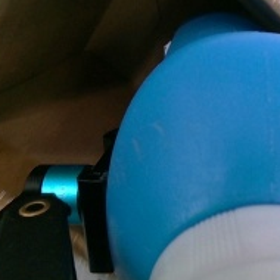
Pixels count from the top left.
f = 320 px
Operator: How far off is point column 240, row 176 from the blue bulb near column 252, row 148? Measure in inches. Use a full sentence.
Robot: The estimated distance from point column 240, row 176 to the blue bulb near column 252, row 148 is 0.2 in.
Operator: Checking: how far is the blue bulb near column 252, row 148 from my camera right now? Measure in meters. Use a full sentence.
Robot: The estimated depth of the blue bulb near column 252, row 148 from the camera is 0.060 m.
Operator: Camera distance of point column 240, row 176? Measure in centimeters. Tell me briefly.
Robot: Point column 240, row 176 sits 5.9 cm from the camera.
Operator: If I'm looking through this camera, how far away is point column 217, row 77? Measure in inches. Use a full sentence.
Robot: The estimated depth of point column 217, row 77 from the camera is 2.6 in.
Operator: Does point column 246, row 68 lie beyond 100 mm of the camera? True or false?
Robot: false
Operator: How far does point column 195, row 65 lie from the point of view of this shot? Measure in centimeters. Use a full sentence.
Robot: The camera sees point column 195, row 65 at a depth of 6.8 cm.
